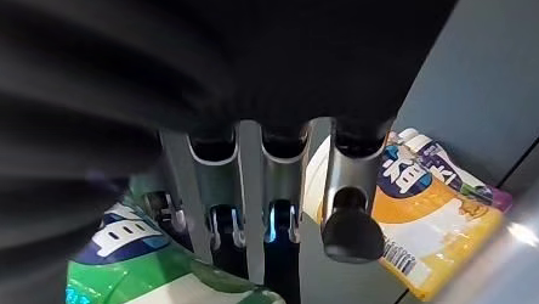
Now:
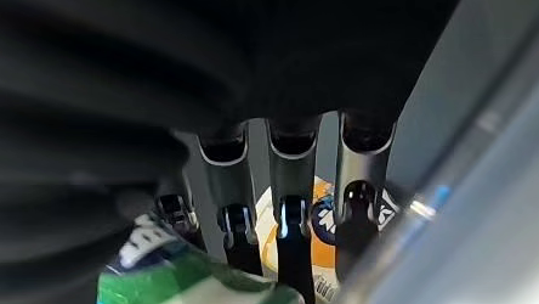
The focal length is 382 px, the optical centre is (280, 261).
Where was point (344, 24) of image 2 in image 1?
on the gripper
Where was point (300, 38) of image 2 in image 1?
on the gripper
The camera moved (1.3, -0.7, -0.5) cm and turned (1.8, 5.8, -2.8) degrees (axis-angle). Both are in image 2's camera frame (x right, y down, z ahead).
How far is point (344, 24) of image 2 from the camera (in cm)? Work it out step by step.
In image 1: it moves with the camera, so can't triangulate
Estimated depth: about 5.5 cm
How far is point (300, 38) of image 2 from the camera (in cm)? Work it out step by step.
In image 1: it moves with the camera, so can't triangulate
Estimated depth: about 5.5 cm
